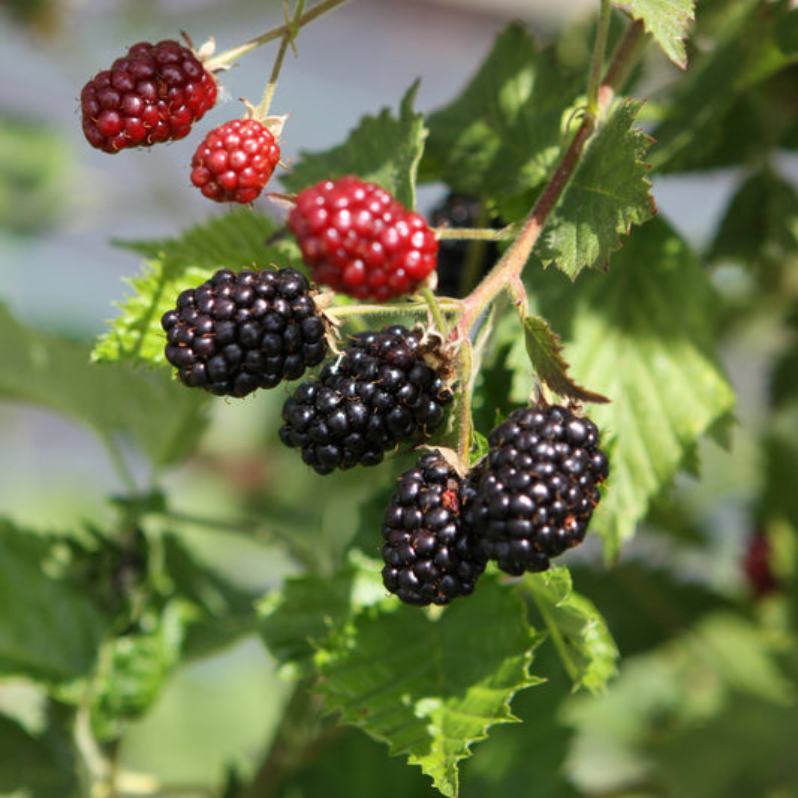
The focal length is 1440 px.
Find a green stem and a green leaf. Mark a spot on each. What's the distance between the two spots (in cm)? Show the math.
Green stem: pixel (551, 190), depth ≈ 21.6 cm
Green leaf: pixel (641, 366), depth ≈ 25.7 cm
Gap across the image ≈ 3.2 cm
Depth gap = 25.7 - 21.6 = 4.1 cm
Distance = √(gap across the image² + depth gap²) = √(3.2² + 4.1²) = 5.2 cm
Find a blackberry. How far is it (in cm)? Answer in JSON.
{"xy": [366, 401], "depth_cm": 20.4}
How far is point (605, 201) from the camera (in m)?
0.216
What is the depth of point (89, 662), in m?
0.277
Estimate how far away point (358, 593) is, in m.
0.244
